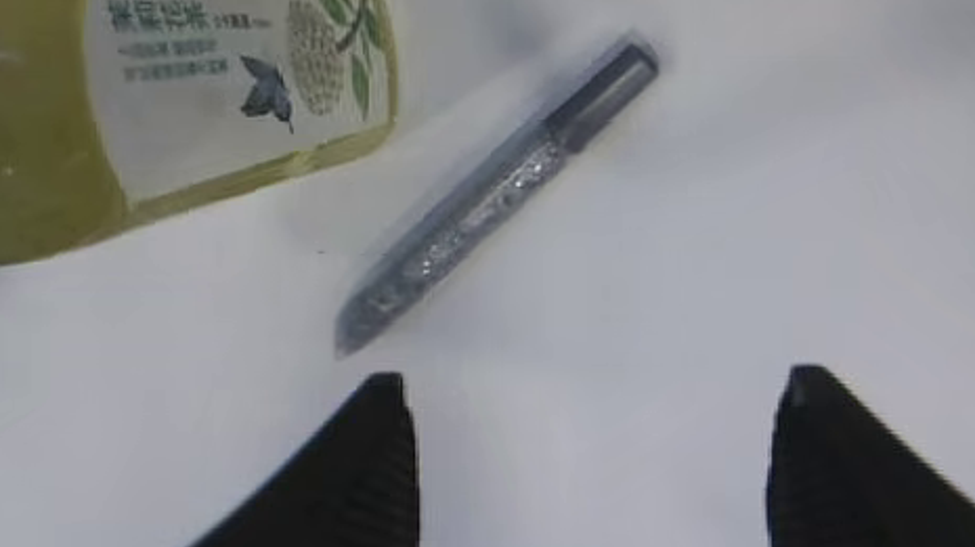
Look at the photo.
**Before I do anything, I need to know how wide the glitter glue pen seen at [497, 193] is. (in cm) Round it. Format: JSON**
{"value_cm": 2}

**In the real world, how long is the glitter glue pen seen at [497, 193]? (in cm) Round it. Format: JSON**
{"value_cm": 13}

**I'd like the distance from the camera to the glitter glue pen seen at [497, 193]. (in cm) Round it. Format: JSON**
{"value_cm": 29}

